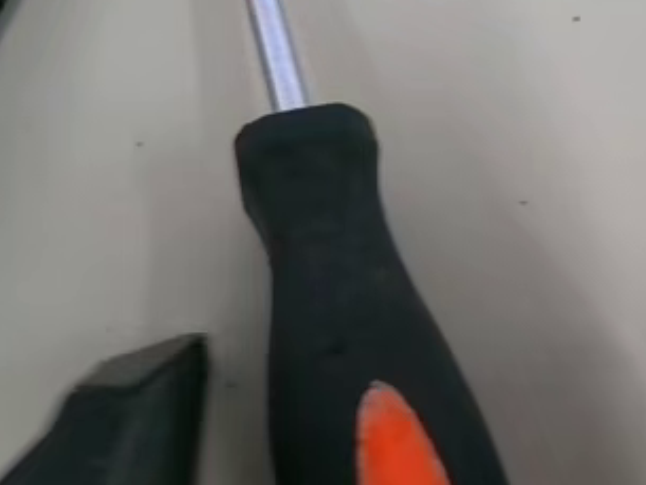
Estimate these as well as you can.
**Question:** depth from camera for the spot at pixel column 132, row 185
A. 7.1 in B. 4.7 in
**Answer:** B. 4.7 in

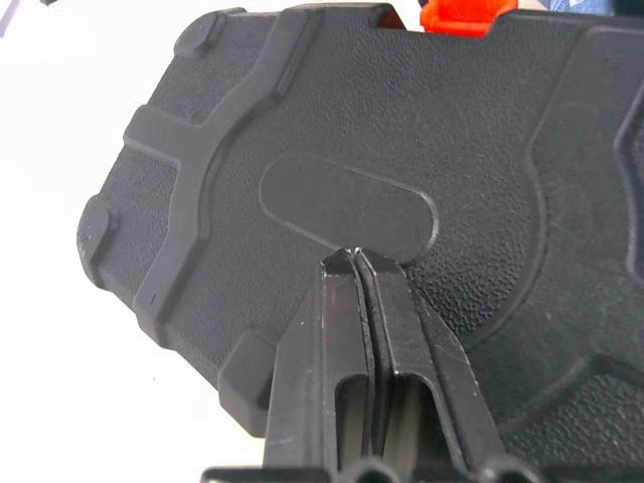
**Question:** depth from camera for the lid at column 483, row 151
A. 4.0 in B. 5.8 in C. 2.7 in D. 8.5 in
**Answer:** A. 4.0 in

